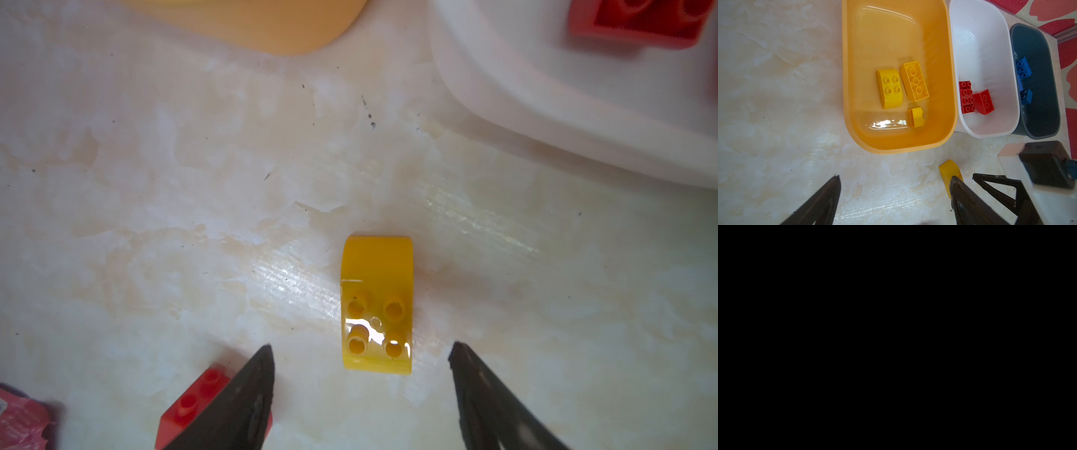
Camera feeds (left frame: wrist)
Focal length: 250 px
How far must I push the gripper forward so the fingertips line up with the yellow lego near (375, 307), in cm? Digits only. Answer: 1.9
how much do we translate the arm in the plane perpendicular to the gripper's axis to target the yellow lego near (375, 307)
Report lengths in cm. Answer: 0.7 to the right; 0.5 up
